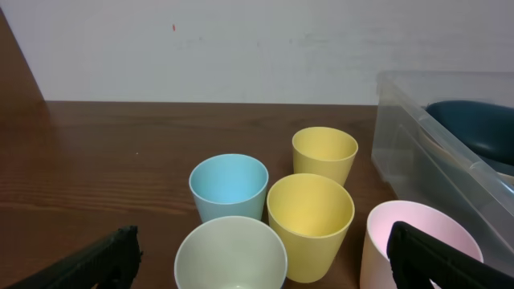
<question>If the gripper's fingertips can travel only 30 cm, is the pink cup at pixel <416, 213> out of reach? True or false?</question>
<answer>false</answer>
<question>Camera directions only: what left/right, up/down and forward/back move takes the container at pixel <438, 176> to the pink cup at pixel <416, 213>? (in centimeters)</question>
<answer>3.3 left; 3.0 down; 2.1 back</answer>
